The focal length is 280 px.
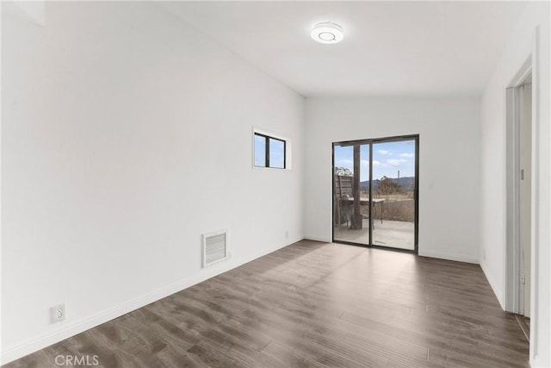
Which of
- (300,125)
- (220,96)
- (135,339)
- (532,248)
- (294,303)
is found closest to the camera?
(532,248)

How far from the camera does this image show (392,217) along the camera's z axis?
4.86 m

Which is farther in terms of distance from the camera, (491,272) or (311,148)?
(311,148)

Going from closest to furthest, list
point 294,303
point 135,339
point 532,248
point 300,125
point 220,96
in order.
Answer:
point 532,248 → point 135,339 → point 294,303 → point 220,96 → point 300,125

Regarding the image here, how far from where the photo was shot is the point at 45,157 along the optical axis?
2.06 metres

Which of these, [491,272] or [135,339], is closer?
[135,339]

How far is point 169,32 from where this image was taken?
2.97 m

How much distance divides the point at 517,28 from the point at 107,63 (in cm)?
352

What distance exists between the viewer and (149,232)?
9.20 feet

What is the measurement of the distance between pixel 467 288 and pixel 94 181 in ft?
13.1

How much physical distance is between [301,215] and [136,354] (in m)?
4.07

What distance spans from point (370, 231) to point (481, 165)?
6.55 ft

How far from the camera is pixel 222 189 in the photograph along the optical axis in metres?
3.69

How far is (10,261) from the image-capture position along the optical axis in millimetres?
1900

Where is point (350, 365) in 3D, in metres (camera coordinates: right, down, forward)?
(0.50, 1.20, 1.82)

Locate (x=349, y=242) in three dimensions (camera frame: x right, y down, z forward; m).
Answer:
(1.43, 1.13, 5.29)

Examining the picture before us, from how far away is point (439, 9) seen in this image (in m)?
2.25

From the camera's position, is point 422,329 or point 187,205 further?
point 187,205

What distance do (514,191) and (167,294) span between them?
3.56 metres

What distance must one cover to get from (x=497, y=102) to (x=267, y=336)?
3.32m

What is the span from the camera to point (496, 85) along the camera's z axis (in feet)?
9.95

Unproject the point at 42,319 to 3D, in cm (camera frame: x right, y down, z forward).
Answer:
(-174, 101, 205)

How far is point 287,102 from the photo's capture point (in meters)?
5.11
